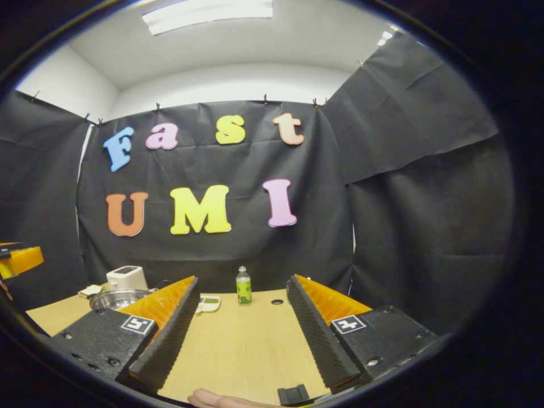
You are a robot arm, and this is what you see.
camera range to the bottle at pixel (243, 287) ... 66.3 cm.
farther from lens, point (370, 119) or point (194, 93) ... Point (194, 93).
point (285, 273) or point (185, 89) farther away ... Point (185, 89).
